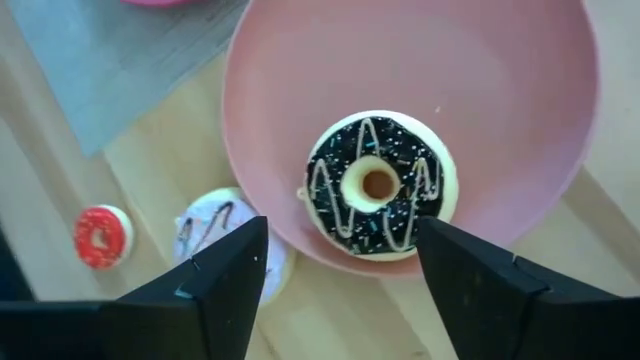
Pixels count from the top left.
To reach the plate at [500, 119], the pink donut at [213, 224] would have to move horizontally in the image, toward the right.
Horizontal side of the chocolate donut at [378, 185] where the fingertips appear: left
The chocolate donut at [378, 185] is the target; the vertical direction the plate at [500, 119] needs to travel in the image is down.
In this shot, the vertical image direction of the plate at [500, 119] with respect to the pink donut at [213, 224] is up.
